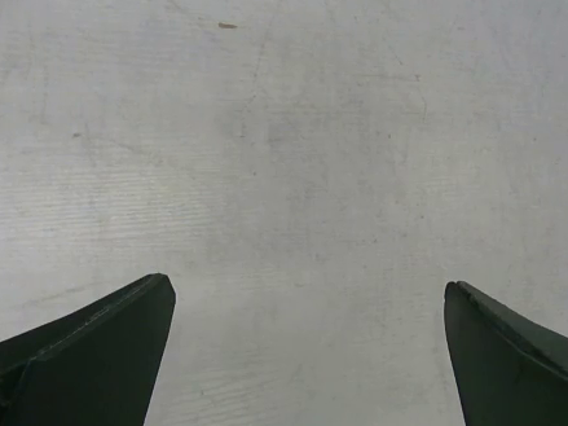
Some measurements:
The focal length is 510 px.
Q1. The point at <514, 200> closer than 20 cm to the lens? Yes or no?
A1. no

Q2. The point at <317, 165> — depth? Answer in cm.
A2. 36.3 cm

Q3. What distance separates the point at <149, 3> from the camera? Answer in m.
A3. 0.347 m

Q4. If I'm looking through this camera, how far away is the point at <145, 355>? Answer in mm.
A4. 132 mm

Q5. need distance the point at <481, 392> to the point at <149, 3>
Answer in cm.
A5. 32.5 cm

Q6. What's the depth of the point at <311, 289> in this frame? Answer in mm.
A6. 354 mm

